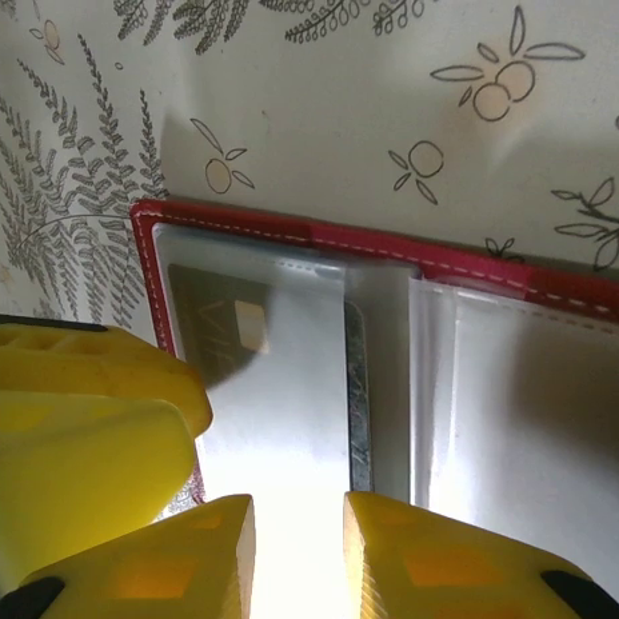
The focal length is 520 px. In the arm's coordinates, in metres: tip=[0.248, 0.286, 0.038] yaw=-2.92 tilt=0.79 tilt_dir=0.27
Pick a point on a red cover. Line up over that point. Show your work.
Red cover: at (590, 296)
Spot straight below the gripper: (358, 470)
Error right in the picture: about 0.031 m
Error up in the picture: about 0.045 m
Picture right, in the arm's axes = (cos(yaw), sin(yaw)) = (cos(-2.92), sin(-2.92)) = (-0.976, -0.220)
Picture up, in the arm's axes = (-sin(yaw), cos(yaw)) = (0.220, -0.976)
Move = error right * picture right + error up * picture up = 0.031 * (-0.976, -0.220) + 0.045 * (0.220, -0.976) = (-0.020, -0.051) m
Goal = tip + move = (0.248, 0.286) + (-0.020, -0.051) = (0.228, 0.235) m
Length of the move = sqrt((-0.020)^2 + (-0.051)^2) = 0.055 m
Lined up before moving (within 0.02 m)? 0.055 >= 0.02, so no
